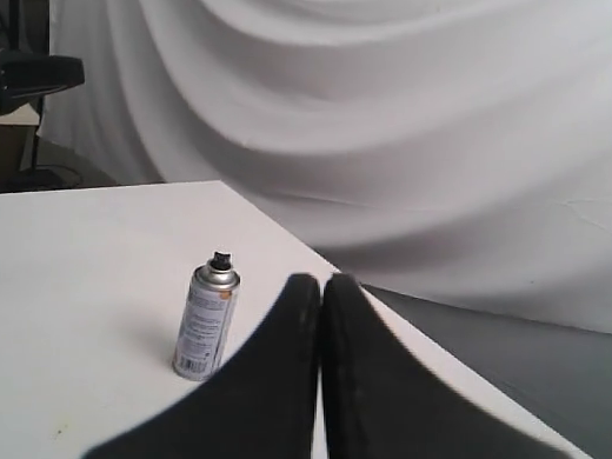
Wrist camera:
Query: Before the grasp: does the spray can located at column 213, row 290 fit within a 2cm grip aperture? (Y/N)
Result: N
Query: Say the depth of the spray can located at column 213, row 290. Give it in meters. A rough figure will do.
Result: The camera is 0.70m from the spray can located at column 213, row 290.
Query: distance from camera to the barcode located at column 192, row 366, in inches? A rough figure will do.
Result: Somewhere near 29in.
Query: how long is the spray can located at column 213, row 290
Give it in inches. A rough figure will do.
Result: It measures roughly 6in.
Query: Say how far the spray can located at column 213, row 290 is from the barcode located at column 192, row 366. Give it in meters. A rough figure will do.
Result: They're about 0.11m apart.
